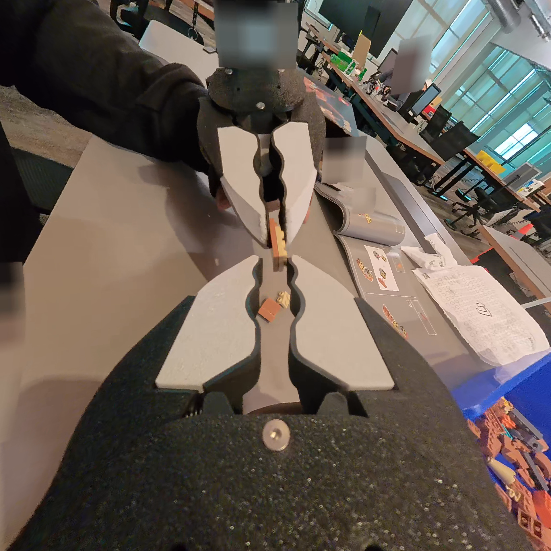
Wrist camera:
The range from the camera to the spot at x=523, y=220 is 177.0 inches.
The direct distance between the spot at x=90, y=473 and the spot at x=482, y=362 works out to 18.2 inches.
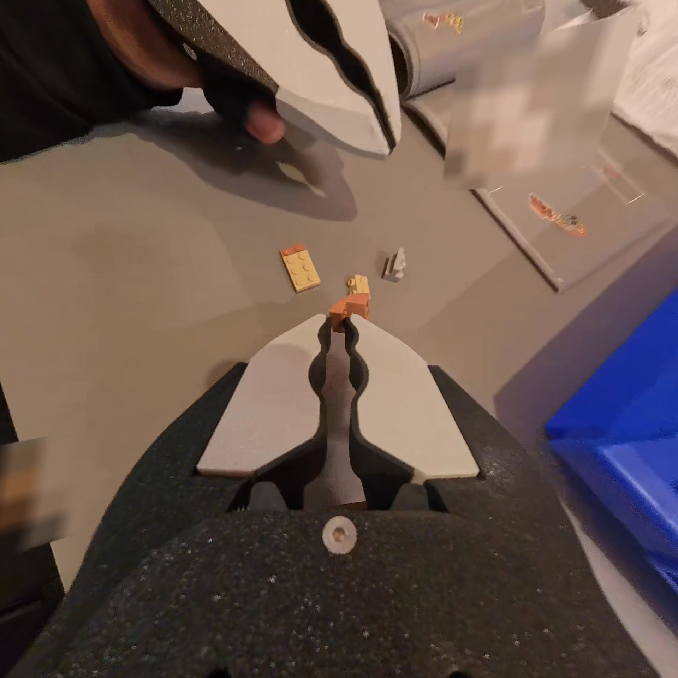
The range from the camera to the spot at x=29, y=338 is 6.3 inches.
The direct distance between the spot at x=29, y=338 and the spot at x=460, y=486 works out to 8.9 inches.
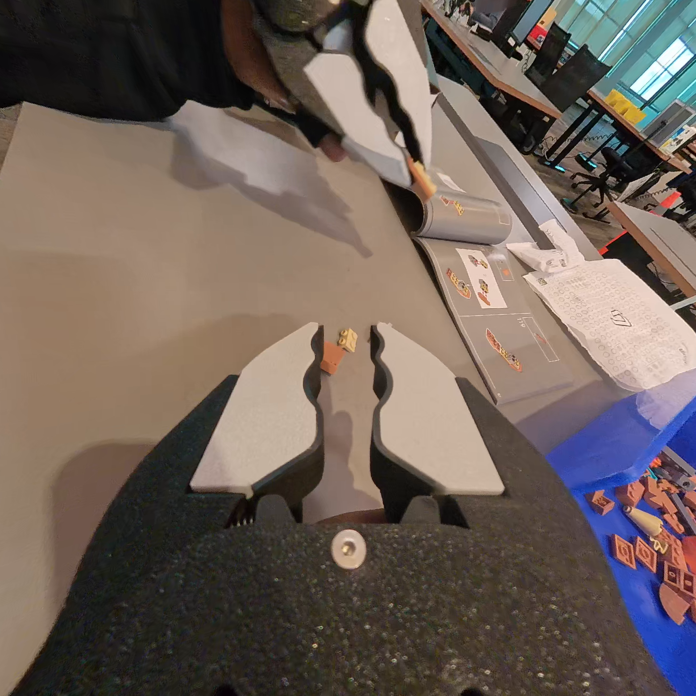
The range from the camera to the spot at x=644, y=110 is 178.3 inches.
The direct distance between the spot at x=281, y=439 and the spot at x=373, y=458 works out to 0.9 inches.
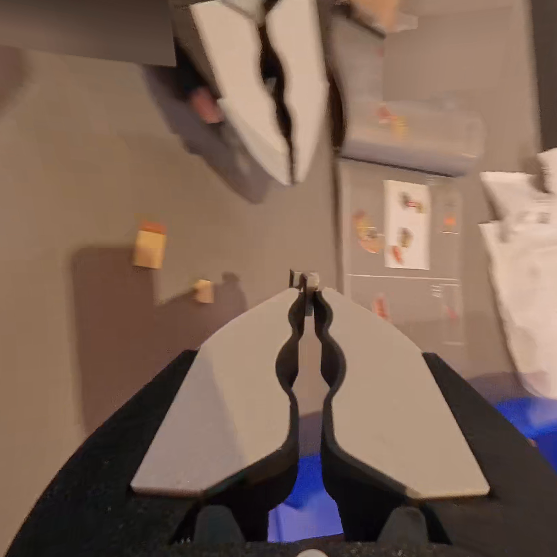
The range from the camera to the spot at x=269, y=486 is 2.6 inches.
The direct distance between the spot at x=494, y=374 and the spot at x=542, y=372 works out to 1.8 inches.
